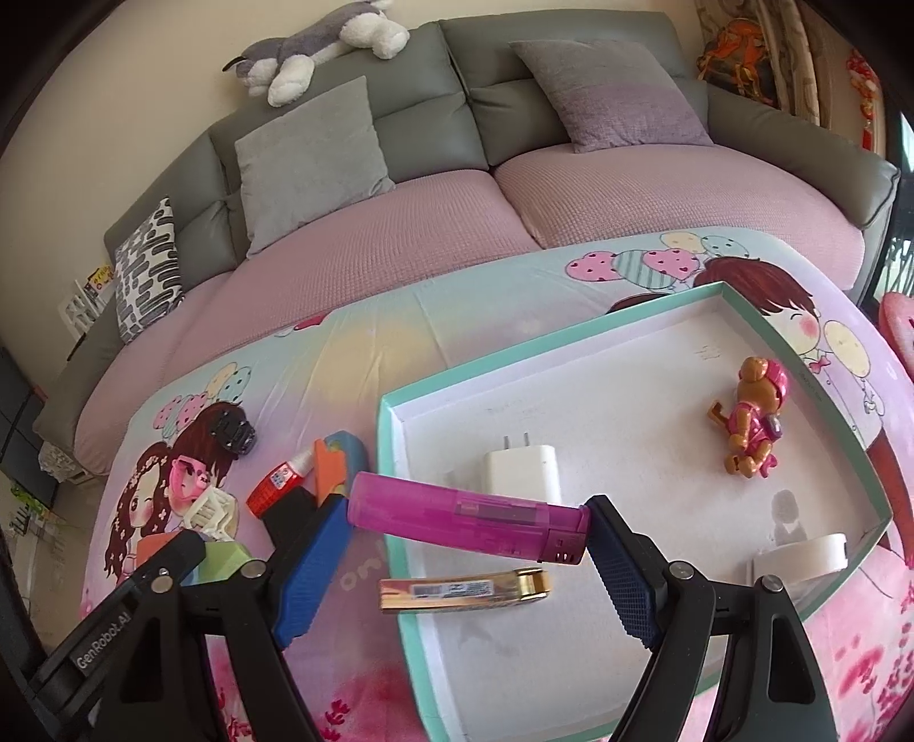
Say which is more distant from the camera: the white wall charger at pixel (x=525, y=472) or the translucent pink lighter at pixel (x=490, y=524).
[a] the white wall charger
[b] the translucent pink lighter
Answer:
a
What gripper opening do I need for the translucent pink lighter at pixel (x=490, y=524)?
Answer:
18 mm
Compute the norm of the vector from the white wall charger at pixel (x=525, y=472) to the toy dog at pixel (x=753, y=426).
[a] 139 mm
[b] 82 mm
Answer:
a
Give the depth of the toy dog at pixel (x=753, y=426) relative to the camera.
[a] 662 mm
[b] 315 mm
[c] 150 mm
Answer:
c
